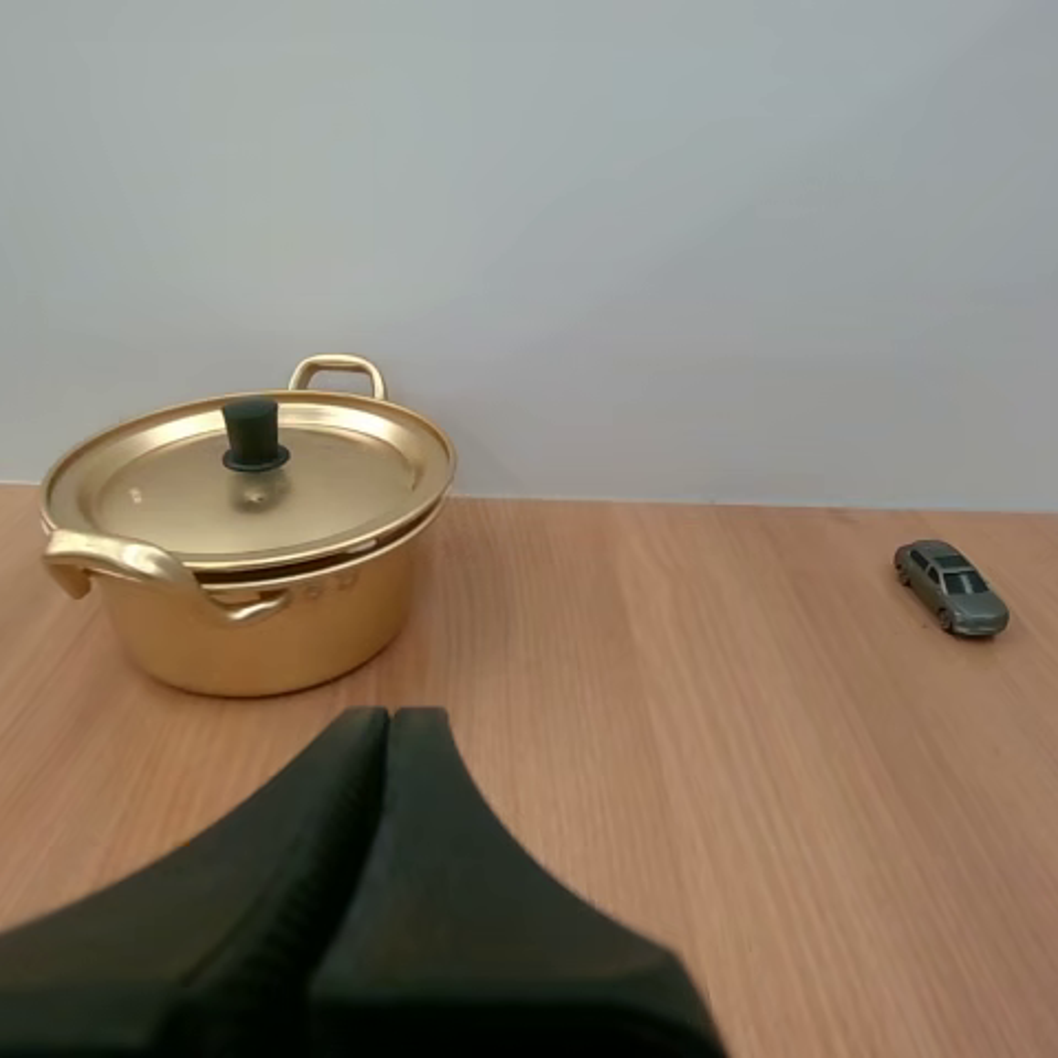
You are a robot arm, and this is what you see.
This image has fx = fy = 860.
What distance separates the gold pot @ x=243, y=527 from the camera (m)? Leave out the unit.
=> 0.316
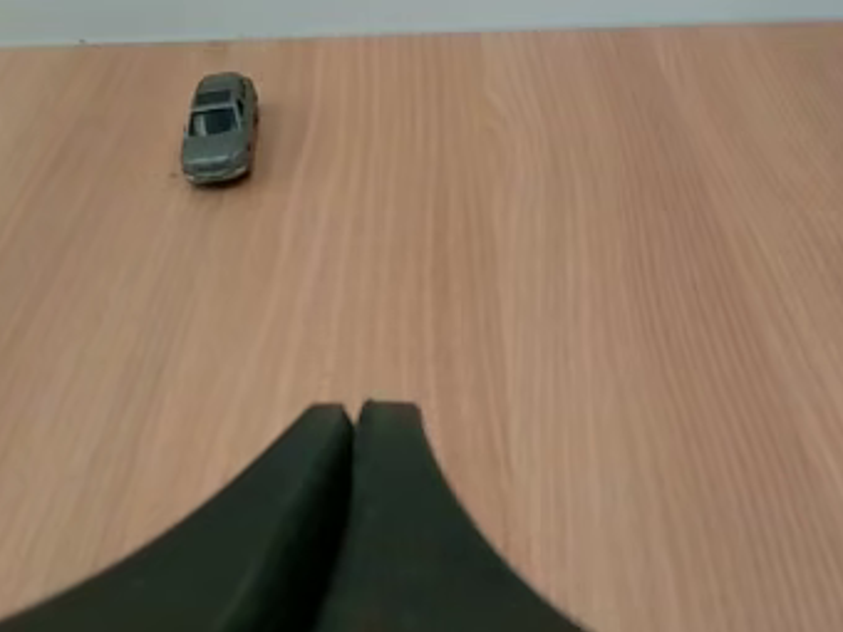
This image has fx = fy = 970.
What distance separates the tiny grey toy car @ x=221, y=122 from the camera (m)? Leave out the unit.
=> 0.385
